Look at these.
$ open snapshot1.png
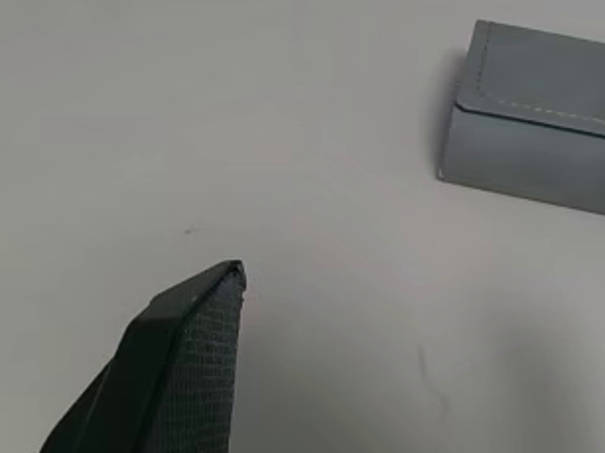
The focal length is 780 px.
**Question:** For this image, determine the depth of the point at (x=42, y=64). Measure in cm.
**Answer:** 27.6 cm

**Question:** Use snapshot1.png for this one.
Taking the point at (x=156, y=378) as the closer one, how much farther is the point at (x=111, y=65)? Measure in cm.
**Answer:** 17.9 cm

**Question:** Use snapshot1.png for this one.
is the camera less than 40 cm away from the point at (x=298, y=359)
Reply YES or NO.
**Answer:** YES

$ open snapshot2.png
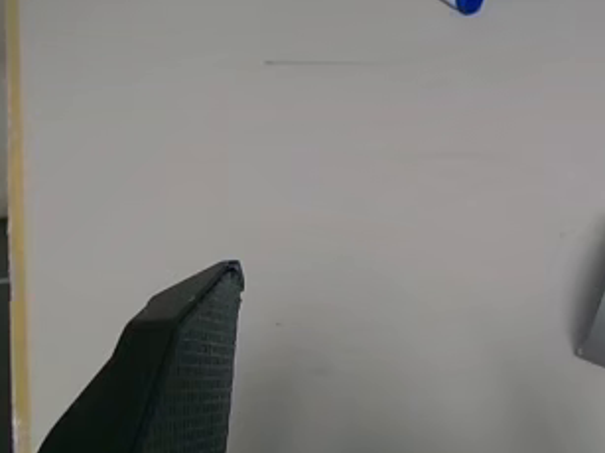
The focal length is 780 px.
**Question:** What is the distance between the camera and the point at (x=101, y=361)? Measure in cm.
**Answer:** 22.3 cm

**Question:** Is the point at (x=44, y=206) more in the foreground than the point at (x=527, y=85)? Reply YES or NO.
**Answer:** YES

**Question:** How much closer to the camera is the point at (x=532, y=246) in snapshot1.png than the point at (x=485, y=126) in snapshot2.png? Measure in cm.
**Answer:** 9.5 cm

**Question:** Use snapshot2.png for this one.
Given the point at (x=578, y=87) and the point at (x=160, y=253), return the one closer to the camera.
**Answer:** the point at (x=160, y=253)

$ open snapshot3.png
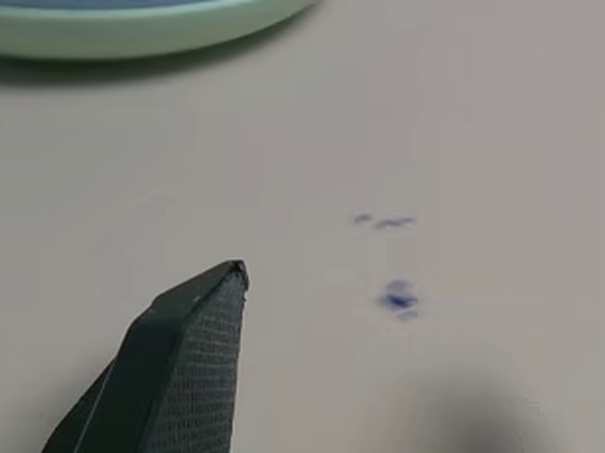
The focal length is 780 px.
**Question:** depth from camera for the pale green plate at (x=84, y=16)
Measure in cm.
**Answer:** 20.1 cm

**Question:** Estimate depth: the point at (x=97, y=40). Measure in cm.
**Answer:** 20.9 cm

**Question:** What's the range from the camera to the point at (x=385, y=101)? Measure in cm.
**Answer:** 23.5 cm

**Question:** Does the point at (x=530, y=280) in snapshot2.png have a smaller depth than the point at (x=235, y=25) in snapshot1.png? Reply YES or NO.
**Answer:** YES

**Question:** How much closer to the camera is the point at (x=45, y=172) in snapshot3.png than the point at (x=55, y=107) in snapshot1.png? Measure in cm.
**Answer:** 6.8 cm

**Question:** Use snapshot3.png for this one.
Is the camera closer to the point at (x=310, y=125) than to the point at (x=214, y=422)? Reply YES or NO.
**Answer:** NO

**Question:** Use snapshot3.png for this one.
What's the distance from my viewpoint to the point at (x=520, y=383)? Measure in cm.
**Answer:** 16.4 cm

